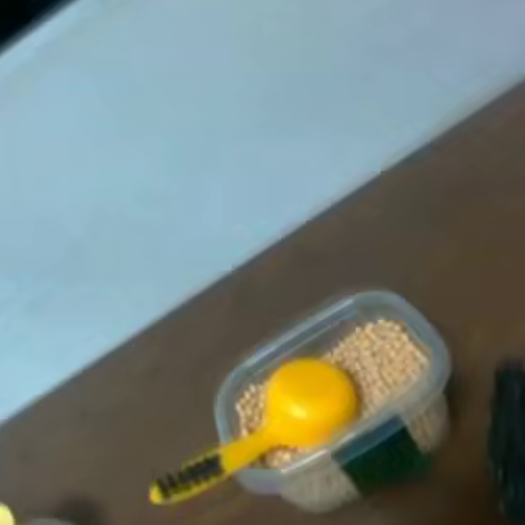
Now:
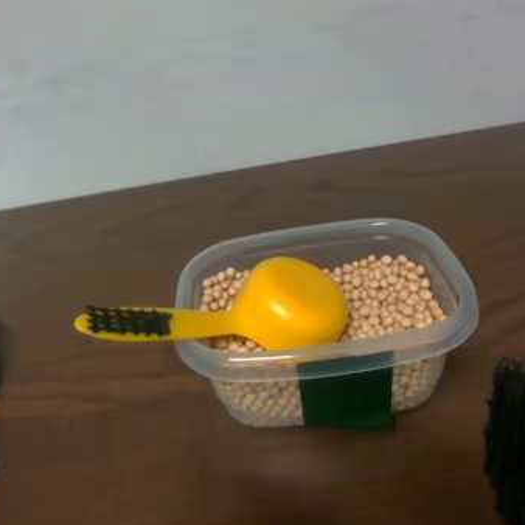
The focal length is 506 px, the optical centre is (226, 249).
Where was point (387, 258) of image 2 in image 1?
[370, 325]
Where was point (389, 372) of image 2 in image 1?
[404, 430]
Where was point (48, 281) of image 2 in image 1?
[114, 443]
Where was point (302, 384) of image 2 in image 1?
[343, 468]
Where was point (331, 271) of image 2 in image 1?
[332, 353]
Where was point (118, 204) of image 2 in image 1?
[144, 345]
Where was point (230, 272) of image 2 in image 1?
[253, 389]
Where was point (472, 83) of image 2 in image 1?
[387, 120]
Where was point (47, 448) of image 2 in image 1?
out of view
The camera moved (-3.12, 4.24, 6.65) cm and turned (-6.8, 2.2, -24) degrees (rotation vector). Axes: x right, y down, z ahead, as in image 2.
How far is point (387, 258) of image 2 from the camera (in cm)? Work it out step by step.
Match in image 1: (370, 325)
Lens distortion: small
With the camera's turn undone = (370, 325) rotated by (6.8, -2.2, 24) degrees = (318, 312)
Disparity in x = 318 - 387 = -69 px
Pixels from centre = 318 - 226 = 92 px
Depth = (focal length × move right - pixels from centre × move ahead) / disparity = (506 × (-3.12) - 92 × 6.65) / (-69) = (-1578.72 - 611.8) / (-69) = -2190.52 / (-69) = 31.7 cm
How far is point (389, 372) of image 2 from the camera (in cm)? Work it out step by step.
Match in image 1: (404, 430)
Lens distortion: small
With the camera's turn undone = (404, 430) rotated by (6.8, -2.2, 24) degrees = (304, 414)
Disparity in x = 304 - 389 = -85 px
Pixels from centre = 304 - 226 = 78 px
Depth = (focal length × move right - pixels from centre × move ahead) / disparity = (506 × (-3.12) - 78 × 6.65) / (-85) = (-1578.72 - 518.7) / (-85) = -2097.42 / (-85) = 24.7 cm
